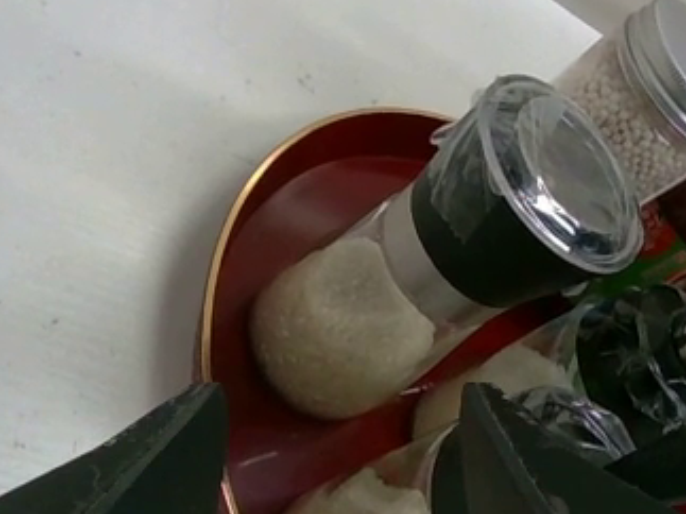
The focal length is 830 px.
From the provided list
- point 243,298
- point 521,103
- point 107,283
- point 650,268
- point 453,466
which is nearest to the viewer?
point 453,466

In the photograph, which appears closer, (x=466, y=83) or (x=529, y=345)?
(x=529, y=345)

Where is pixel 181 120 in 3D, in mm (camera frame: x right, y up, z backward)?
(-65, 55, -342)

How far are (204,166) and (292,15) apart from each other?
0.120 meters

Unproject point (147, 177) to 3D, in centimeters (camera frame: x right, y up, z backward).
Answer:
(-7.4, 3.0, -31.8)

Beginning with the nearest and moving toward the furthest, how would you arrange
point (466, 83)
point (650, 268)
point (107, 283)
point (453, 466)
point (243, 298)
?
point (453, 466)
point (107, 283)
point (243, 298)
point (650, 268)
point (466, 83)

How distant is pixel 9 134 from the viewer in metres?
0.292

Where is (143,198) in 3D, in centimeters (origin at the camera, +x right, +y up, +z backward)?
(-7.4, 2.1, -31.2)

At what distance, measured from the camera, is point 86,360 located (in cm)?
26.8

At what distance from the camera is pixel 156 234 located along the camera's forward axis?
307mm

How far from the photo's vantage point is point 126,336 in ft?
0.922

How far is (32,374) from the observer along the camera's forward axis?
0.839 feet

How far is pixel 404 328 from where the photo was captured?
262mm

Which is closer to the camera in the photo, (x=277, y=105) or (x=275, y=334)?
(x=275, y=334)

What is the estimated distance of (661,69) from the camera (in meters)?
0.266

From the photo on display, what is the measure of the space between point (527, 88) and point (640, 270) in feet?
0.547

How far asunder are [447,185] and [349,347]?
71 mm

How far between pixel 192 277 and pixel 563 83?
153mm

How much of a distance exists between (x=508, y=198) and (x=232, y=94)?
0.619ft

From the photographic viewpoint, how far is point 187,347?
29.2cm

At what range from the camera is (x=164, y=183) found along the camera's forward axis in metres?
0.321

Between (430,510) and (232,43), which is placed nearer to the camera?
(430,510)

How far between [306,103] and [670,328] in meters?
0.205
